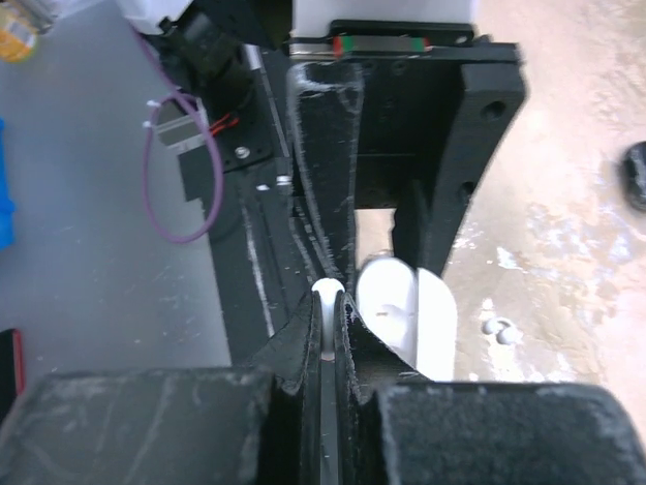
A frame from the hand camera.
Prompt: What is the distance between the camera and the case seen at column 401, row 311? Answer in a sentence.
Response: The case seen at column 401, row 311 has a depth from the camera of 15.8 cm.

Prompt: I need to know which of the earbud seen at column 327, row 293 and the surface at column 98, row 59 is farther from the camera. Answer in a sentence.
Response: Out of the earbud seen at column 327, row 293 and the surface at column 98, row 59, the one further from the camera is the surface at column 98, row 59.

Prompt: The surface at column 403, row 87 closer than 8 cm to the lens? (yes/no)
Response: no

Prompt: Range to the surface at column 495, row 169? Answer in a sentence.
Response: Along the camera's viewing axis, the surface at column 495, row 169 is 41.5 cm out.

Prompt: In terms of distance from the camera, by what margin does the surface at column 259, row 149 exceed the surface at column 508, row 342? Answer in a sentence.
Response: Along the optical axis, the surface at column 259, row 149 lies beyond the surface at column 508, row 342 by 11.1 cm.

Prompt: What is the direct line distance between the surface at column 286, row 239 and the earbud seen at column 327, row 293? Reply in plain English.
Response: Straight-line distance, the surface at column 286, row 239 to the earbud seen at column 327, row 293: 30.6 cm.

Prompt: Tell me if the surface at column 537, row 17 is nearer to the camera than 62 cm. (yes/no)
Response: yes

